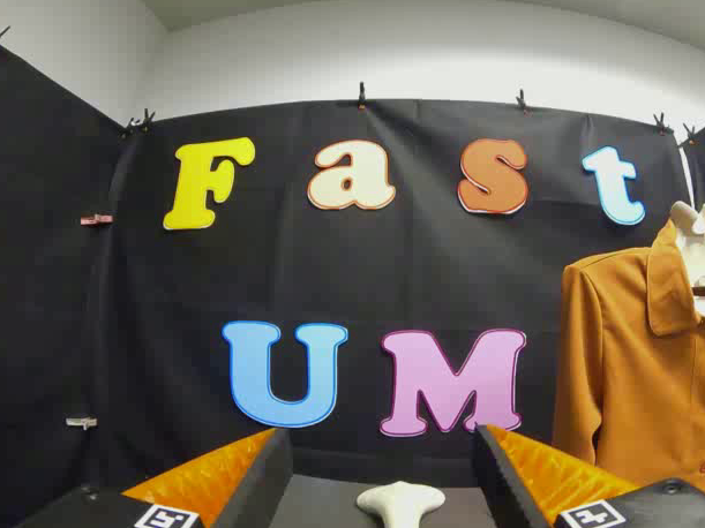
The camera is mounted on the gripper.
The distance from the camera to the spot at pixel [335, 0] is 1.349 meters.
The spot at pixel [211, 193] is at a depth of 1.055 meters.
The spot at pixel [452, 39] and the spot at pixel [320, 228] are 1.048 meters apart.
Of the pair the spot at pixel [200, 232] and the spot at pixel [452, 39], the one farther out is the spot at pixel [452, 39].
The spot at pixel [286, 53] has a depth from the camera of 1.267 meters.
